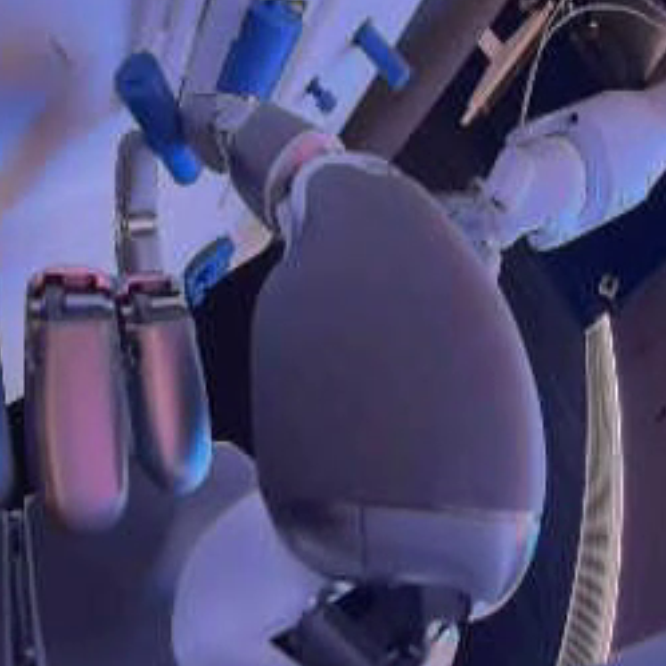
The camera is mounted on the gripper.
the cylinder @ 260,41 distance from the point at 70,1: 77 millimetres
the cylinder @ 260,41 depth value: 125 millimetres
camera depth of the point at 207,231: 305 millimetres
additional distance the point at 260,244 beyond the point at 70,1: 412 millimetres
